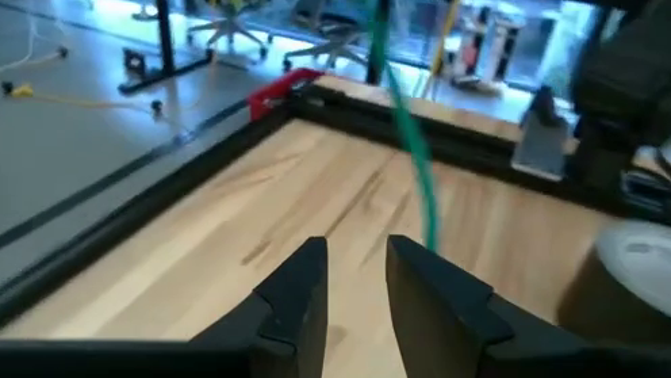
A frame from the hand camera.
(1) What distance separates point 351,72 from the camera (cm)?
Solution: 300.4
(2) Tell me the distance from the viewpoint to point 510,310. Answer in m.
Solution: 0.069
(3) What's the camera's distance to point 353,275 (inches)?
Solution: 14.4
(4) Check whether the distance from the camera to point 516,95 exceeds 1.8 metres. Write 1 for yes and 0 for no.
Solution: 1
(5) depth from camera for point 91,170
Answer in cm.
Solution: 187.4
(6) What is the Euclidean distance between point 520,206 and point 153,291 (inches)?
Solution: 14.7
